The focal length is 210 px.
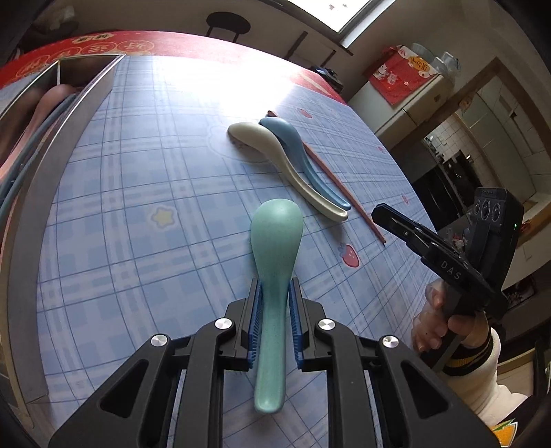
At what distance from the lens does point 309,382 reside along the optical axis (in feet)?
0.375

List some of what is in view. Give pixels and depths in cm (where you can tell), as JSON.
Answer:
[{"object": "green spoon", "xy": [274, 262], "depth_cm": 12.6}, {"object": "long steel tray", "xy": [41, 193]}]

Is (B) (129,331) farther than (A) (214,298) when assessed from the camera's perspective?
No

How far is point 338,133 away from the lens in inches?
13.52

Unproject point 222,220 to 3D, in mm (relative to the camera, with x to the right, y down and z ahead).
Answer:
(-35, -6, 142)

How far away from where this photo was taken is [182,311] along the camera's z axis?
0.101 metres

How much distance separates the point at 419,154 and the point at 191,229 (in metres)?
3.638

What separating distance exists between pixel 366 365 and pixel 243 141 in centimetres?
18.8

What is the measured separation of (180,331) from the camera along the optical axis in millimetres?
95

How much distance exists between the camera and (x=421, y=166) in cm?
266.0

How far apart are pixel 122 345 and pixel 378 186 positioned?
37.8 centimetres

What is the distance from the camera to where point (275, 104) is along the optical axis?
275 mm

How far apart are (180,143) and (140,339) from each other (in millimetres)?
146

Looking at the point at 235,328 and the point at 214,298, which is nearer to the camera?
the point at 235,328

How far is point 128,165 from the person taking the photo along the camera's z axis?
12.0 centimetres

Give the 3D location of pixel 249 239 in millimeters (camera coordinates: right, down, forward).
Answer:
(-17, 7, 146)

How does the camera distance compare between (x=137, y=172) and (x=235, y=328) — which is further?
(x=137, y=172)

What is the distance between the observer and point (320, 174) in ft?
0.776
